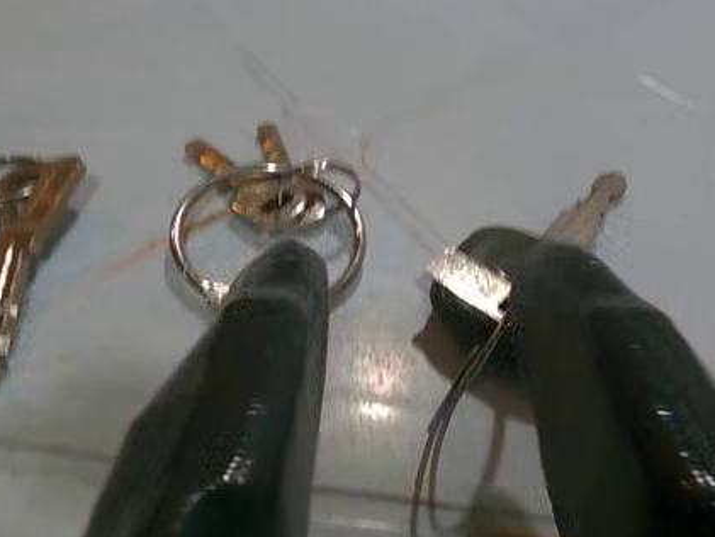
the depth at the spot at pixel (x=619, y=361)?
approx. 7.1 centimeters
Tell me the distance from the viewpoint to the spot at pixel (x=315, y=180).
approx. 15.5 centimeters
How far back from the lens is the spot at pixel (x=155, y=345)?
approx. 12.9 centimeters
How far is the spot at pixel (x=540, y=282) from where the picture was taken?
approx. 9.5 centimeters
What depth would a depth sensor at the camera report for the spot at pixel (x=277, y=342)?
approx. 7.2 centimeters
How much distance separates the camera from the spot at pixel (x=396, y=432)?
approx. 11.9 centimeters
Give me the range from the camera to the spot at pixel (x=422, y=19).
approx. 22.2 centimeters
